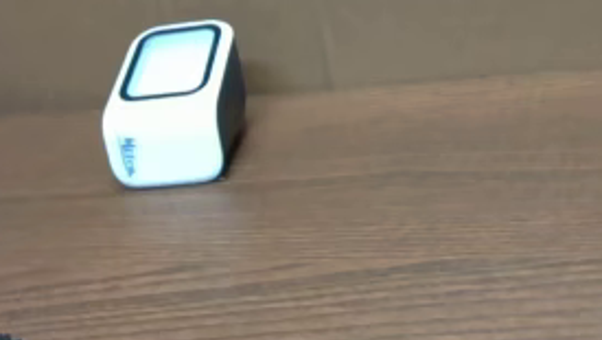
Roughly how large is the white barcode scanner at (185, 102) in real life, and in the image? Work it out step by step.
Physical size ~ 10.3 cm
Endpoints: (105, 110), (243, 98)
Size in the image = sqrt((243 - 105)**2 + (110 - 98)**2) = 139 px
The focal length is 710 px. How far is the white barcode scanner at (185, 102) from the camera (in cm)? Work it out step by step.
Depth = focal length * physical size / size in the image = 710 * 10.3 / 139 = 52.6 cm
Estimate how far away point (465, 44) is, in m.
0.60
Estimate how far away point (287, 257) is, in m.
0.43
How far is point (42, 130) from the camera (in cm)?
67.4
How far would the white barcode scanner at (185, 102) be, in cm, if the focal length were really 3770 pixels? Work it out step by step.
Depth = focal length * physical size / size in the image = 3770 * 10.3 / 139 = 279.4 cm
